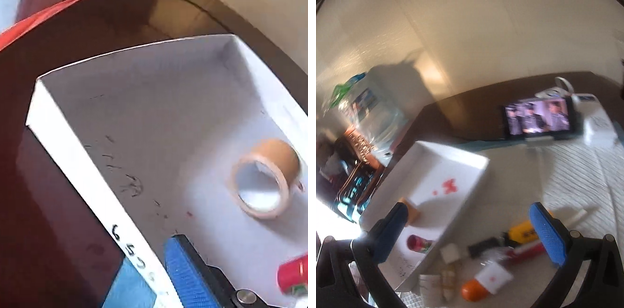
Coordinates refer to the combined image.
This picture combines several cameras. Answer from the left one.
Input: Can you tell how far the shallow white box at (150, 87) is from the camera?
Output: 24.7 centimetres.
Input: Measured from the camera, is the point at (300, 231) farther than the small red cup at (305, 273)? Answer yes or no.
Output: Yes.
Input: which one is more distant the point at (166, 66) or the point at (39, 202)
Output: The point at (166, 66).
